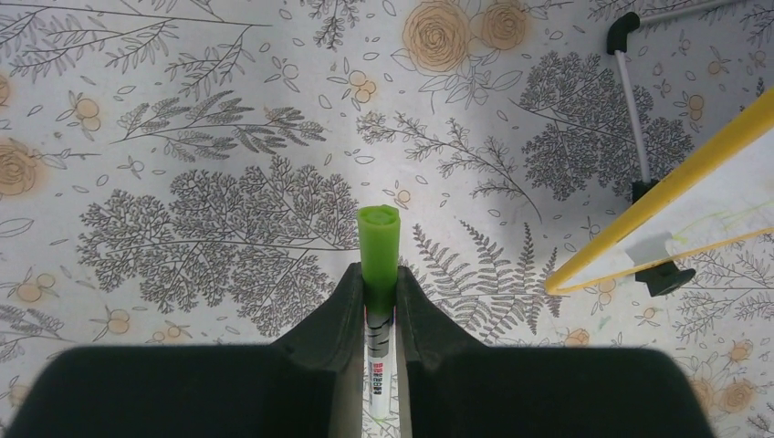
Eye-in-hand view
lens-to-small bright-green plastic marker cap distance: 107 millimeters
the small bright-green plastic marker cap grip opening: 10 millimeters
